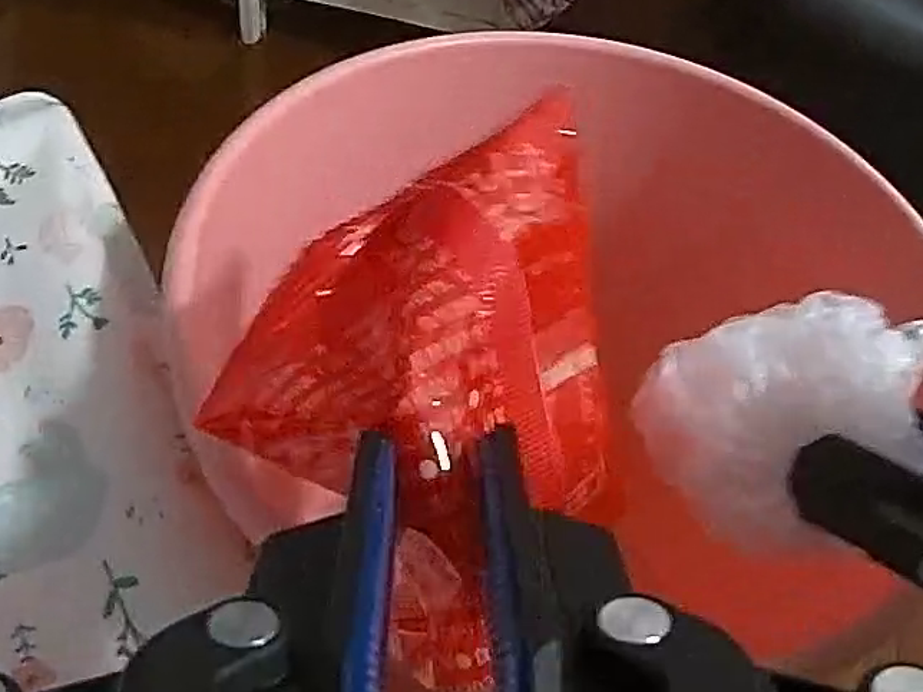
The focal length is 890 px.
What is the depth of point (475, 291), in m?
0.138
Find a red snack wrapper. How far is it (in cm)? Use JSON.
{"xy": [437, 320], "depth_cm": 13.0}
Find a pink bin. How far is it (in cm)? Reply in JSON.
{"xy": [724, 202], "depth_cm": 30.6}
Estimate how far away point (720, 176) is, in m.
0.304
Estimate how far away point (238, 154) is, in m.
0.235
